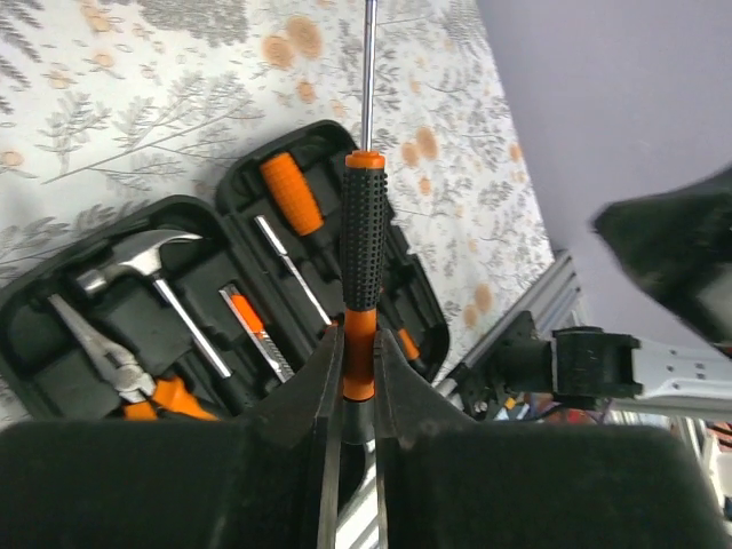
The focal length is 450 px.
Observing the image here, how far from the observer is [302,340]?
0.32m

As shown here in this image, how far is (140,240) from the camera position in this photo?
0.848ft

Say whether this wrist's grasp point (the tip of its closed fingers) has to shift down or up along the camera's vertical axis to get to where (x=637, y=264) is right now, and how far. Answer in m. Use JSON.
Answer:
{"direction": "up", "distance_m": 0.026}

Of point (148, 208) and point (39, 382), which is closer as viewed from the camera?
point (39, 382)

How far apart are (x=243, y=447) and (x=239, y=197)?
0.31 meters

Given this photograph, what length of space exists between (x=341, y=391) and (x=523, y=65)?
0.74 metres

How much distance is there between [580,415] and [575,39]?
529 mm

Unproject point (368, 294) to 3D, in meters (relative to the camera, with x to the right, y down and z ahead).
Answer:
(0.000, 0.004, 0.131)

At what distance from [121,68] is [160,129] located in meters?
0.04

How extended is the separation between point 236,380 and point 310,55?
298 mm

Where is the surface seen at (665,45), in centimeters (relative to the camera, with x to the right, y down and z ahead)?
(39.5, -31.3, 58.5)

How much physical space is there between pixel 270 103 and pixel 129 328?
0.22m

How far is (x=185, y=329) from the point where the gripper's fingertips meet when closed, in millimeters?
162

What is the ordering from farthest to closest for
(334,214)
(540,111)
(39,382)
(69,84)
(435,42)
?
(540,111)
(435,42)
(334,214)
(69,84)
(39,382)

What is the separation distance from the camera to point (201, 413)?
0.27m

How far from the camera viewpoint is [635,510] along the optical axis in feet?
0.10

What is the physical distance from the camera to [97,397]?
0.23 meters

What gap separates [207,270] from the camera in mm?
283

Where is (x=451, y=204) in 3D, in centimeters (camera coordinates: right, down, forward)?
(10.0, -9.3, 53.9)

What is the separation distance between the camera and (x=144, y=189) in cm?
28.9

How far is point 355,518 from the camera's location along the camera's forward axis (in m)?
0.37

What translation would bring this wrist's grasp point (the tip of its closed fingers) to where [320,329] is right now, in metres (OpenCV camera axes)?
(-0.033, 0.020, 0.195)

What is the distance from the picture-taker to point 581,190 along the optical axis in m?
0.72

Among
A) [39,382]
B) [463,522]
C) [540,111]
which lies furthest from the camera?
[540,111]

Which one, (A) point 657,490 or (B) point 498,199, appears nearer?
(A) point 657,490

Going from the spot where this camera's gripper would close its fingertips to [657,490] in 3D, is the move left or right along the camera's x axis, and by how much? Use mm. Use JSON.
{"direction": "right", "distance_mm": 24}

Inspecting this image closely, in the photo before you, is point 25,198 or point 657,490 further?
point 25,198
